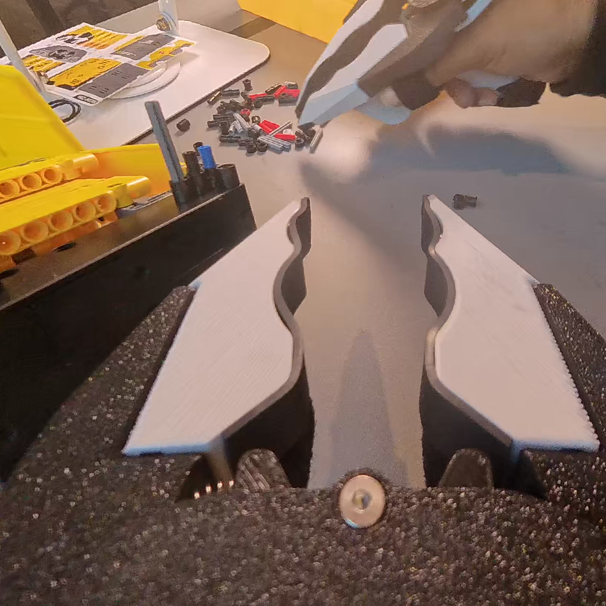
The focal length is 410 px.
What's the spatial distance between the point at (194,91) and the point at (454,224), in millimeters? 337 mm
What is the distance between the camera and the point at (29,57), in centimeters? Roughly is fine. 45 cm
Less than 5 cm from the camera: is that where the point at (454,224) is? no
